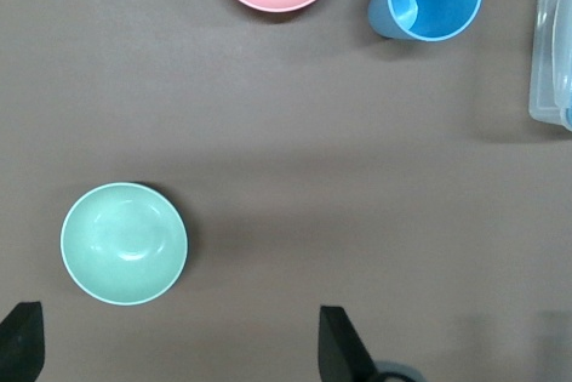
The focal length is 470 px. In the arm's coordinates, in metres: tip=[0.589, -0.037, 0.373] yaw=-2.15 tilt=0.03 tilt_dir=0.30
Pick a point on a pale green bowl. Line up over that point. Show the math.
Pale green bowl: at (123, 237)
Going straight down, the gripper lands at: (212, 166)
Gap right in the image ≈ -0.106 m
Gap up in the image ≈ -0.083 m
Image right, in the arm's axes = (cos(yaw), sin(yaw)) = (cos(-2.15), sin(-2.15)) = (-0.547, -0.837)
Image up, in the arm's axes = (-sin(yaw), cos(yaw)) = (0.837, -0.547)
Move = gap right × image right + gap up × image up = -0.106 × (-0.547, -0.837) + (-0.083) × (0.837, -0.547) = (-0.011, 0.134) m
Goal = tip + move = (0.589, -0.037) + (-0.011, 0.134) = (0.578, 0.097) m
Length of the move = √((-0.011)² + 0.134²) = 0.134 m
Already lined up (within 0.02 m)? 0.134 ≥ 0.02, so no
